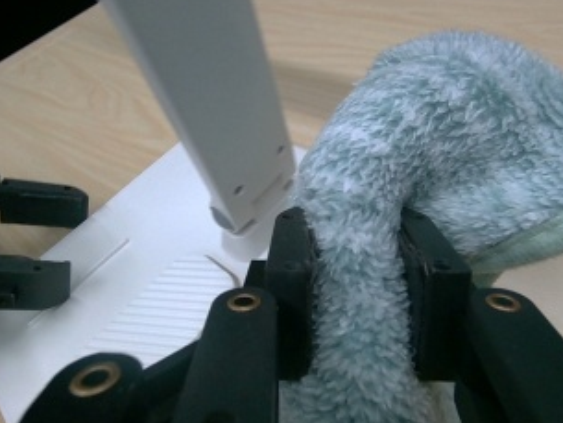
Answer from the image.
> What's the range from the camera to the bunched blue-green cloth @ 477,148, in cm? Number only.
8.9
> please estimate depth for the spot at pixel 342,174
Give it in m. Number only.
0.089
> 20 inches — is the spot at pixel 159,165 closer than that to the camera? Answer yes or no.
Yes
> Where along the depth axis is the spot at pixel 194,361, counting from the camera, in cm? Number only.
5.6
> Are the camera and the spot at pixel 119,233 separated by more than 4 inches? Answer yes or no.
Yes
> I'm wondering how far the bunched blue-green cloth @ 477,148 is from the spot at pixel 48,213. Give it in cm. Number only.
21.5
